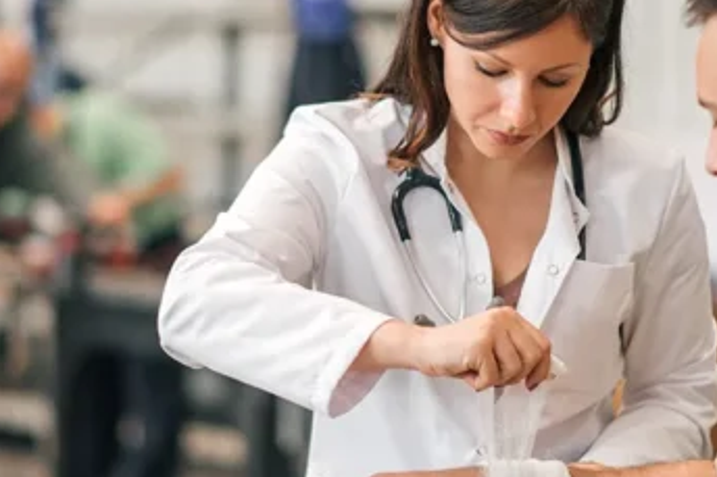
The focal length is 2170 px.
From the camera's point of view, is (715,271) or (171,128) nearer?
(715,271)

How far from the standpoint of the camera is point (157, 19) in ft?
37.8

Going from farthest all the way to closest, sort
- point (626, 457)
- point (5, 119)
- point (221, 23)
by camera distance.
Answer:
point (221, 23) → point (5, 119) → point (626, 457)

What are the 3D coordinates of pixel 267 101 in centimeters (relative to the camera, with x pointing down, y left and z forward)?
(-75, 49, 1176)

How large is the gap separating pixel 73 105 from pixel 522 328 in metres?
7.02

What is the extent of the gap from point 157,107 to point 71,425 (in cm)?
379

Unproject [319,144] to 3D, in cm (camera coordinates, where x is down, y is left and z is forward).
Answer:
(-11, 4, 249)

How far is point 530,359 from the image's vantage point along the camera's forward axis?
2.16m

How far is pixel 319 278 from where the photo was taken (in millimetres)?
2534

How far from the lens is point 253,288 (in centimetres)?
233

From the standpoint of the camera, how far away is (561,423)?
2.48m

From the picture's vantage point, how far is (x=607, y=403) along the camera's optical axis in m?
2.55

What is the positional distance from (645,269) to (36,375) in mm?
9250

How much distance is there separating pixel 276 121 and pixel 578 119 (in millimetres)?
5463

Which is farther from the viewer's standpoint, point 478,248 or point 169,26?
point 169,26

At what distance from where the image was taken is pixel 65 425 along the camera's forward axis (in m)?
8.02

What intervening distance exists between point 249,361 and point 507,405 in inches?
11.8

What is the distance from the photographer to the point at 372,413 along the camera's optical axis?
2463 mm

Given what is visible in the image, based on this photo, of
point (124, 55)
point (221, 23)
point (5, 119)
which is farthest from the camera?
point (124, 55)

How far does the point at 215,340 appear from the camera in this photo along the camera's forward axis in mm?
2363

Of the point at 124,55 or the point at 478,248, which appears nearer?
the point at 478,248

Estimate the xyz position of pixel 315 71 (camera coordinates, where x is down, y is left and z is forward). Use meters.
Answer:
(-0.53, 0.14, 6.94)

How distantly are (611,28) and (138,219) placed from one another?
6088 mm
